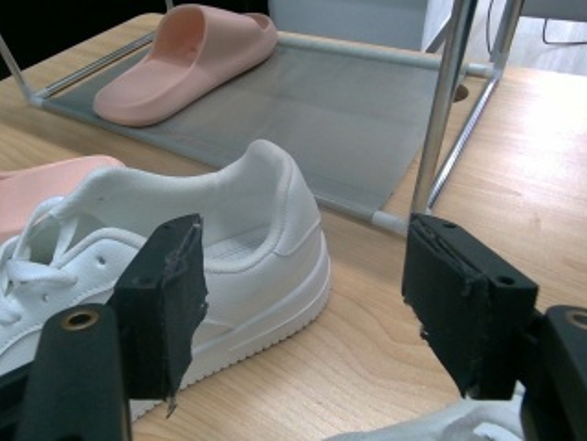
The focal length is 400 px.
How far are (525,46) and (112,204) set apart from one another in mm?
2157

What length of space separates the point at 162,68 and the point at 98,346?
1.471ft

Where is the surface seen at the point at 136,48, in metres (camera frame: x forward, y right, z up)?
(0.570, -0.230, 0.252)

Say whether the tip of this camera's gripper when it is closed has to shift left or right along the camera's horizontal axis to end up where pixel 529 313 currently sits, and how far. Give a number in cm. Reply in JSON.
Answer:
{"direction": "right", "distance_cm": 3.8}

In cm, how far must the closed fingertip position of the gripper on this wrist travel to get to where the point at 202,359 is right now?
12.7

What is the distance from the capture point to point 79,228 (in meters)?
0.20

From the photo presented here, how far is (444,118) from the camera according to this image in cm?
21.7

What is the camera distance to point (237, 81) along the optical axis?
0.47 metres

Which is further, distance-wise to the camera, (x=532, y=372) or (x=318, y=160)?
(x=318, y=160)

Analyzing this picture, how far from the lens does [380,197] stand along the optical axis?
314mm

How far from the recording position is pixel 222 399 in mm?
216

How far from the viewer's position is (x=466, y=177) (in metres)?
0.33

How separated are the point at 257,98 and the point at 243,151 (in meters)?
0.10

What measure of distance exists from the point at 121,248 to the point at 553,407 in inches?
5.99

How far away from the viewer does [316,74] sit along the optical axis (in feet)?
1.53

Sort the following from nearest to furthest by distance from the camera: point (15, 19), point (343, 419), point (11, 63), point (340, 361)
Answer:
point (343, 419) → point (340, 361) → point (11, 63) → point (15, 19)

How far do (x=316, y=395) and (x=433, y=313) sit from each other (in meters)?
0.15

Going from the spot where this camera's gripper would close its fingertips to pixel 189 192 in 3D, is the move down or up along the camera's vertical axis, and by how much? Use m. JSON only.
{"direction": "up", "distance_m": 0.023}

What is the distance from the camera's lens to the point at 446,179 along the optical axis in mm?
327

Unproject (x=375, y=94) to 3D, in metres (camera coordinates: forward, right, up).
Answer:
(0.424, 0.085, 0.132)

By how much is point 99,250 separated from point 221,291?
0.06m

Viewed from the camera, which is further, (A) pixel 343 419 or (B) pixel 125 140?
(B) pixel 125 140

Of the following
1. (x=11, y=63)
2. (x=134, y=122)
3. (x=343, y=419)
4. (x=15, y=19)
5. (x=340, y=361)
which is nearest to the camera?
(x=343, y=419)

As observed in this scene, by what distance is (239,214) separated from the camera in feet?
0.81

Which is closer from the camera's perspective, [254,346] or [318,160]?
[254,346]

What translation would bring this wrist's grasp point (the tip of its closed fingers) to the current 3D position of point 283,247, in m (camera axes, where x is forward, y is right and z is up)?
(0.082, -0.007, -0.007)

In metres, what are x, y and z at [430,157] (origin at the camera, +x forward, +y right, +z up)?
(0.238, 0.080, 0.037)
